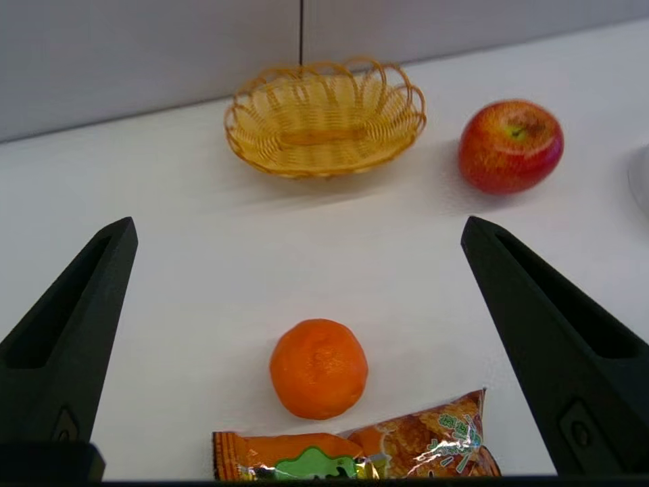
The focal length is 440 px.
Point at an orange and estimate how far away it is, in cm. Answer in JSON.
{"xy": [318, 366], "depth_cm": 30.9}
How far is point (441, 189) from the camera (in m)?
0.43
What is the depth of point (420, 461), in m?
0.31
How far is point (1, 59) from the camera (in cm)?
37.2
